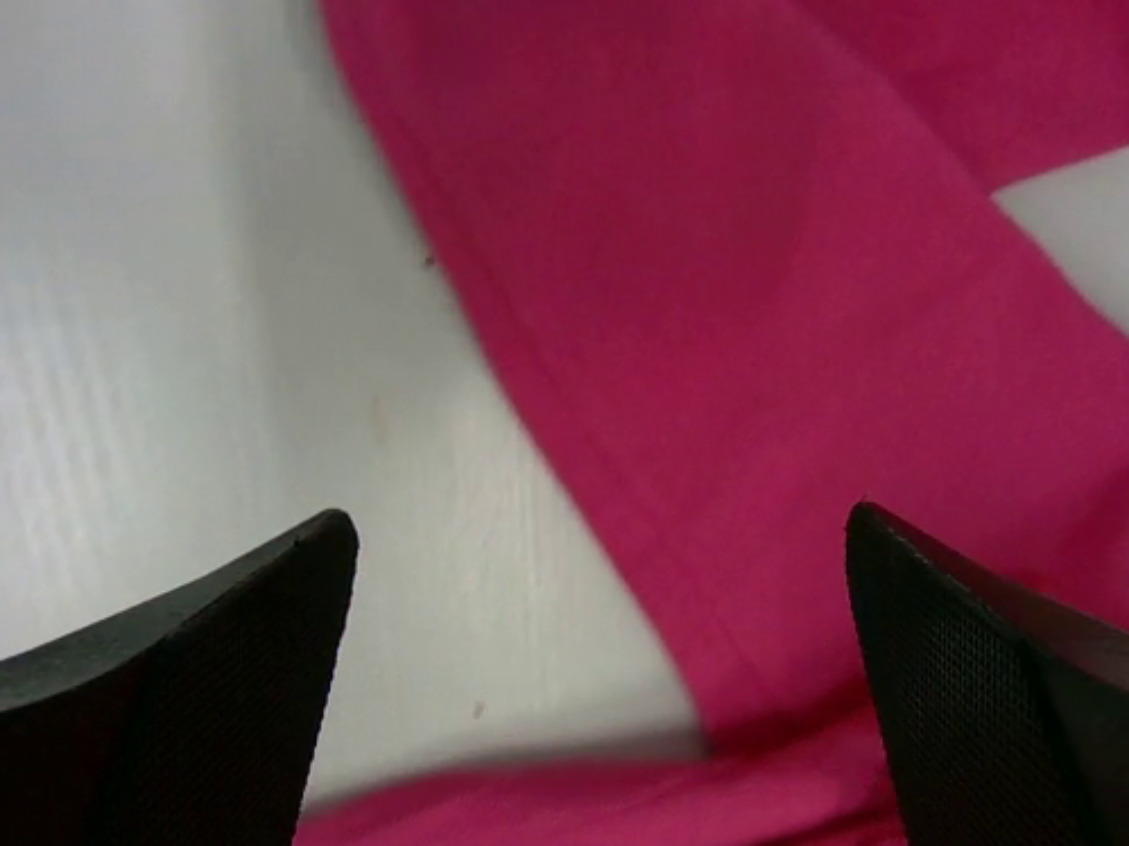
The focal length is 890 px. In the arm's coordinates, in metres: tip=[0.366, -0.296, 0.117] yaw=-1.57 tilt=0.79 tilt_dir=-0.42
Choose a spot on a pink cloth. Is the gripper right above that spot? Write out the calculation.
Pink cloth: pixel (702, 116)
Where the gripper would land: (451, 421)
Error right in the picture: about 0.069 m
Error up in the picture: about 0.082 m
Picture right, in the arm's axes = (cos(yaw), sin(yaw)) = (cos(-1.57), sin(-1.57)) = (0.001, -1.000)
Picture up, in the arm's axes = (-sin(yaw), cos(yaw)) = (1.000, 0.001)
Move = error right * picture right + error up * picture up = 0.069 * (0.001, -1.000) + 0.082 * (1.000, 0.001) = (0.082, -0.069) m
Goal = tip + move = (0.366, -0.296) + (0.082, -0.069) = (0.448, -0.365) m
Distance to move = sqrt(0.082^2 + (-0.069)^2) = 0.107 m
Lined up (within 0.02 m)? 0.107 >= 0.02, so no
